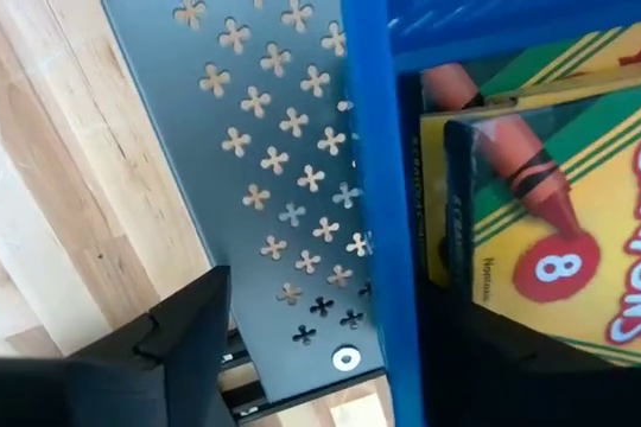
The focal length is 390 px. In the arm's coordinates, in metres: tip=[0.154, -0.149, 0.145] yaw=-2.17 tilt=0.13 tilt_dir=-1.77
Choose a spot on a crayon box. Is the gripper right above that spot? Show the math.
Crayon box: at (557, 237)
Spot straight below the gripper: (304, 269)
Gap right in the picture ≈ 0.057 m
Gap up in the picture ≈ 0.017 m
Picture right, in the arm's axes = (cos(yaw), sin(yaw)) = (cos(-2.17), sin(-2.17)) = (-0.564, -0.826)
Picture up, in the arm's axes = (-sin(yaw), cos(yaw)) = (0.826, -0.564)
Move = gap right × picture right + gap up × picture up = 0.057 × (-0.564, -0.826) + 0.017 × (0.826, -0.564) = (-0.018, -0.057) m
Goal = tip + move = (0.154, -0.149) + (-0.018, -0.057) = (0.136, -0.206) m
Distance to move = √((-0.018)² + (-0.057)²) = 0.060 m
Lined up (within 0.02 m)? 0.060 ≥ 0.02, so no
